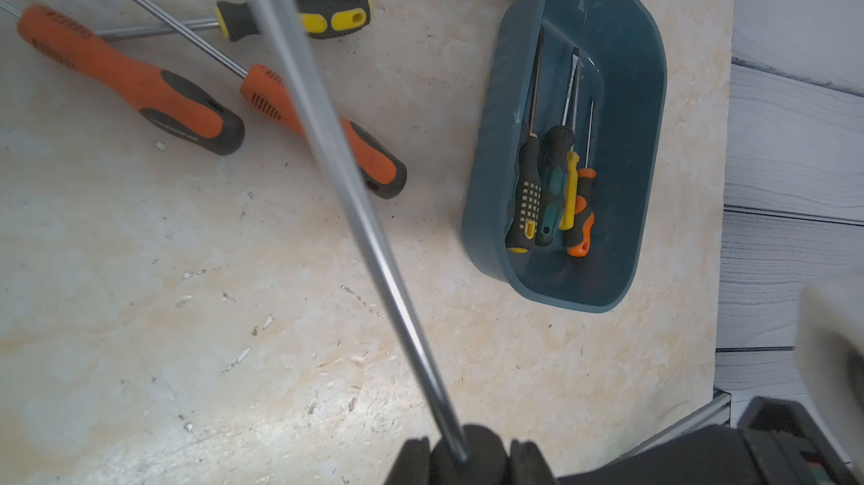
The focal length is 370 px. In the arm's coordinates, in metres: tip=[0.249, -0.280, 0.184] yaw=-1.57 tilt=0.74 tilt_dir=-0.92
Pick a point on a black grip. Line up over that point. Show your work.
Black grip: at (472, 477)
Spot straight below the gripper: (300, 315)
Gap right in the image ≈ -0.008 m, ignoring height (the point only appears right of the landing spot because of the viewpoint)
Gap up in the image ≈ 0.005 m, ignoring height (the point only appears below the landing spot because of the viewpoint)
Image right, in the arm's axes = (cos(yaw), sin(yaw)) = (cos(-1.57), sin(-1.57)) = (0.001, -1.000)
Image up, in the arm's axes = (-sin(yaw), cos(yaw)) = (1.000, 0.001)
Move = gap right * image right + gap up * image up = -0.008 * (0.001, -1.000) + 0.005 * (1.000, 0.001) = (0.005, 0.008) m
New position = tip + move = (0.249, -0.280) + (0.005, 0.008) = (0.254, -0.272) m
Length of the move = sqrt(0.005^2 + 0.008^2) = 0.009 m
Already lined up (within 0.02 m)? 0.009 < 0.02, so yes
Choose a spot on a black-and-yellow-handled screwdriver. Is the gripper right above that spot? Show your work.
Black-and-yellow-handled screwdriver: at (313, 8)
Spot straight below the gripper: (300, 315)
Gap right in the image ≈ 0.005 m
Gap up in the image ≈ 0.166 m
Image right, in the arm's axes = (cos(yaw), sin(yaw)) = (cos(-1.57), sin(-1.57)) = (0.001, -1.000)
Image up, in the arm's axes = (-sin(yaw), cos(yaw)) = (1.000, 0.001)
Move = gap right * image right + gap up * image up = 0.005 * (0.001, -1.000) + 0.166 * (1.000, 0.001) = (0.166, -0.005) m
New position = tip + move = (0.249, -0.280) + (0.166, -0.005) = (0.415, -0.285) m
Length of the move = sqrt(0.166^2 + (-0.005)^2) = 0.166 m
Lined up (within 0.02 m)? 0.166 >= 0.02, so no
